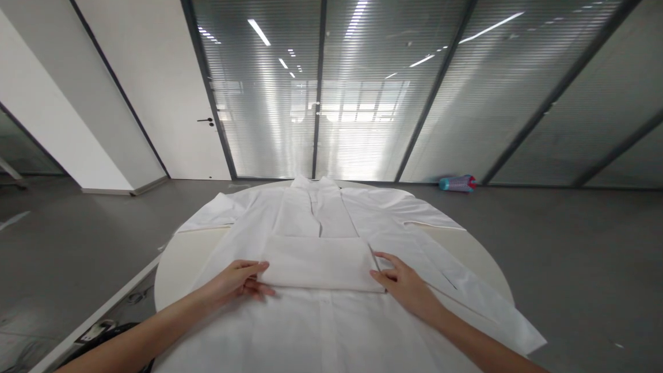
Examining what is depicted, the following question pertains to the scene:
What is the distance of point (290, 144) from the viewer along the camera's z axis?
5160 millimetres

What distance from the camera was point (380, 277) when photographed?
34.4cm

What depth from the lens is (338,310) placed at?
297mm

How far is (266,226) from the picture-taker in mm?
477

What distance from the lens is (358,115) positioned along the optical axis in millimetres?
7596

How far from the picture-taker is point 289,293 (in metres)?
0.311

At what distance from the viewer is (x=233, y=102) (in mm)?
4673

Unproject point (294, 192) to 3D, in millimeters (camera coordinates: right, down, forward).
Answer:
(-138, 29, 660)

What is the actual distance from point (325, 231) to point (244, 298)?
0.256 metres

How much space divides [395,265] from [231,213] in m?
0.457

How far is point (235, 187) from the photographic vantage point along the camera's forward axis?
2.193 metres

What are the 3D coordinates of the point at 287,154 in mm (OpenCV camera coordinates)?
(-1250, -1182, 5041)

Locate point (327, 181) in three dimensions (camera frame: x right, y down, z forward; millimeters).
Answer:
(-22, -26, 757)

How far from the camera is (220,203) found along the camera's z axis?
1.812 feet
